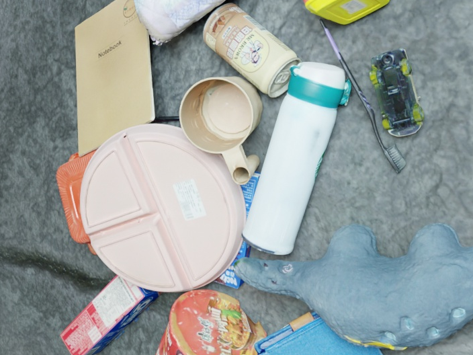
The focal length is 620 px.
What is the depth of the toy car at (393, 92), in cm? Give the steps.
Opposite edges: (383, 52), (407, 136)
Physical size parallel to the image plane ≈ 9.3 cm
Size in pixels = √((407 - 383)² + (136 - 52)²) = 87 px
Depth = focal length · physical size / size in pixels = 620 · 9.3 / 87 = 66.3 cm
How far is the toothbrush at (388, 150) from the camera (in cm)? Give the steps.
Opposite edges: (319, 19), (404, 167)
Physical size parallel to the image plane ≈ 18.6 cm
Size in pixels = √((404 - 319)² + (167 - 19)²) = 171 px
Depth = focal length · physical size / size in pixels = 620 · 18.6 / 171 = 67.4 cm
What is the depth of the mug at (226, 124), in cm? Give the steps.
Opposite edges: (237, 76), (237, 184)
Physical size parallel to the image plane ≈ 12.8 cm
Size in pixels = 184 - 76 = 108 px
Depth = focal length · physical size / size in pixels = 620 · 12.8 / 108 = 73.5 cm
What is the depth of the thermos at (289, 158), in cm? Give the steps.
Opposite edges: (326, 64), (269, 253)
Physical size parallel to the image plane ≈ 23.2 cm
Size in pixels = √((326 - 269)² + (253 - 64)²) = 197 px
Depth = focal length · physical size / size in pixels = 620 · 23.2 / 197 = 73.0 cm
